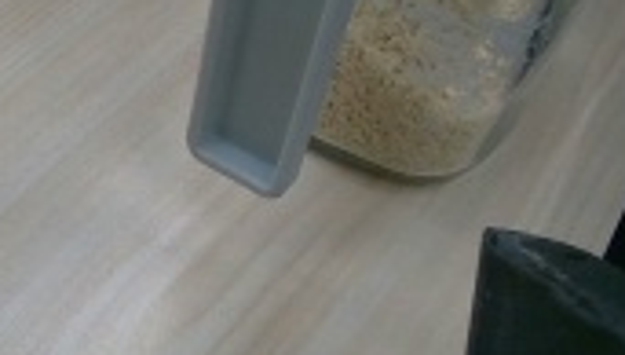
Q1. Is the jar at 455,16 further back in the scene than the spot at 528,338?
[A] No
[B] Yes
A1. B

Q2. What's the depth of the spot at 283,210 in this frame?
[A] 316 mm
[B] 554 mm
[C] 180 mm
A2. C

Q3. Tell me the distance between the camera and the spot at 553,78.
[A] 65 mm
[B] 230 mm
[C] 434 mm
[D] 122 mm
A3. B

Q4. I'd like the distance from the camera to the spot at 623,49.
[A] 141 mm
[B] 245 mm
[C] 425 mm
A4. B

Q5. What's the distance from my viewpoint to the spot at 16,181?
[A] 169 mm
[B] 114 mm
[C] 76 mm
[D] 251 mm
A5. A

